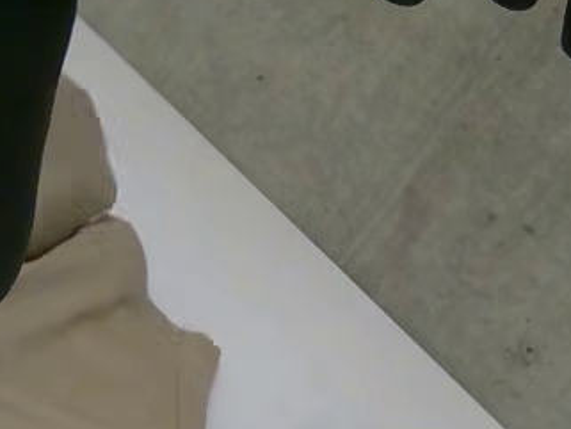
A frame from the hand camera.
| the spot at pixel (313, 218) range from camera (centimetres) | 78.5 |
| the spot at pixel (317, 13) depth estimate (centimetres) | 77.3 |
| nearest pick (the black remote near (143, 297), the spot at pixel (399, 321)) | not in this picture |
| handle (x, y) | handle not visible |
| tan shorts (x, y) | (11, 403) |
